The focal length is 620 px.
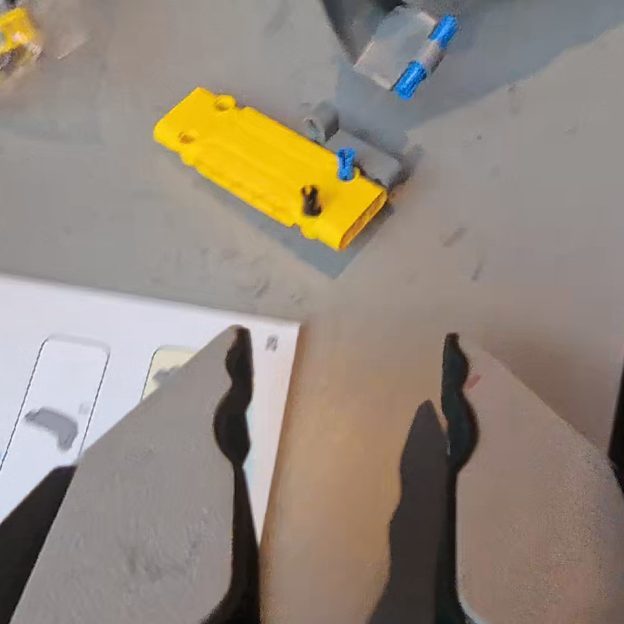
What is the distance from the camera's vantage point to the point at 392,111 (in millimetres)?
220

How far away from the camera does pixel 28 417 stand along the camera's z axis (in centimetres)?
16.9

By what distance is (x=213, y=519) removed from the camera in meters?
0.082

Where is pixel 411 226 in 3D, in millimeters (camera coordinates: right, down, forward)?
(33, -25, 200)

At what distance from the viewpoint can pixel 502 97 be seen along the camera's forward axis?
224 millimetres

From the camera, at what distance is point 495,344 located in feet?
0.600

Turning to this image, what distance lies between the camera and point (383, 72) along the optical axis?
18.4 centimetres

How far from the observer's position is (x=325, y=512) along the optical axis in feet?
0.524

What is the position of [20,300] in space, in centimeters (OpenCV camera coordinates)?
(-8.2, -0.2, 18.5)

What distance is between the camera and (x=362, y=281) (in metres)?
0.191

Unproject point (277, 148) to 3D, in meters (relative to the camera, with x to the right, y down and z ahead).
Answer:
(-0.009, -0.047, 0.196)

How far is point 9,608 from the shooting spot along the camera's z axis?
2.75 inches
